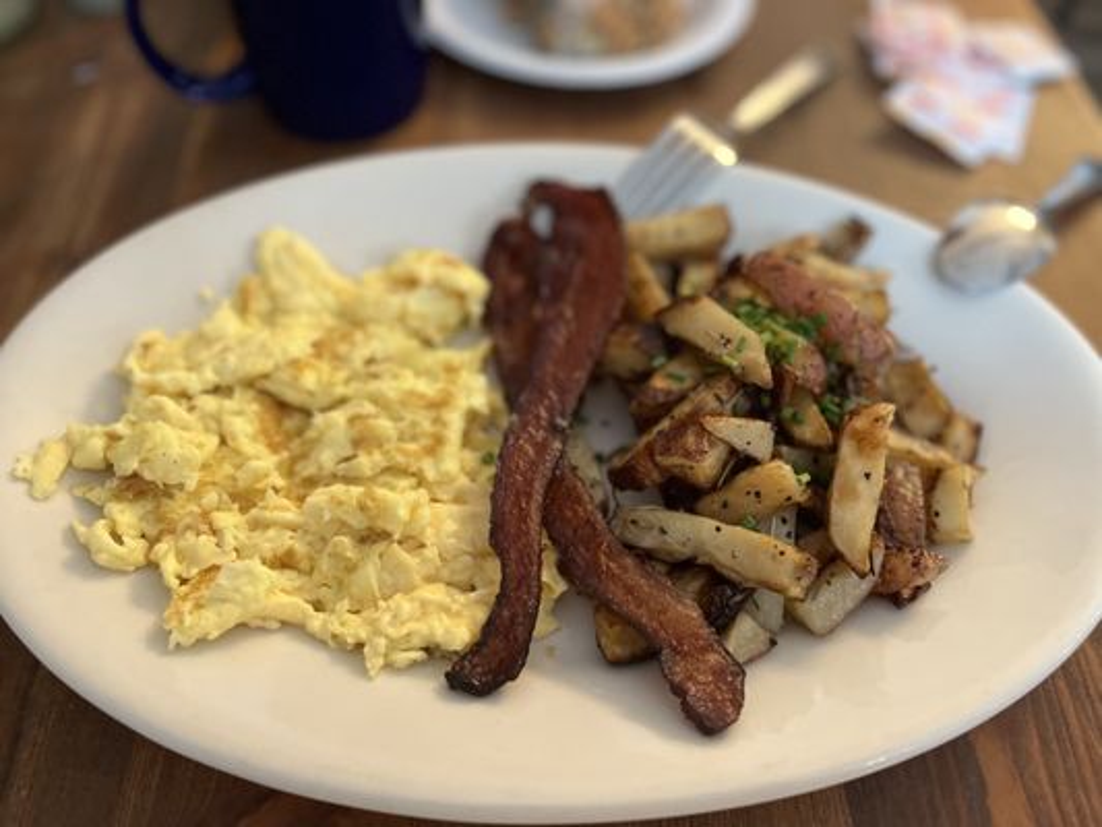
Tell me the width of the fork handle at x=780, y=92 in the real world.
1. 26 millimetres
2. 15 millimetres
2. 15 millimetres
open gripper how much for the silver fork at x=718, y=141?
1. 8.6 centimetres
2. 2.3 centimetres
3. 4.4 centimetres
2. 2.3 centimetres
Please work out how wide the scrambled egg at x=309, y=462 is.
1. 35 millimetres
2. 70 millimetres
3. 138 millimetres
3. 138 millimetres
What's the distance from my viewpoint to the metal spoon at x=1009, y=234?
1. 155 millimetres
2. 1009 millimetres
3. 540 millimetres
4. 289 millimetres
3. 540 millimetres
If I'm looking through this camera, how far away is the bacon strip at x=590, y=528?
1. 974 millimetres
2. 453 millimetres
2. 453 millimetres
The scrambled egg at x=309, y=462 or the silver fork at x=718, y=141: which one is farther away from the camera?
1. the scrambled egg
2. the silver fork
2. the silver fork
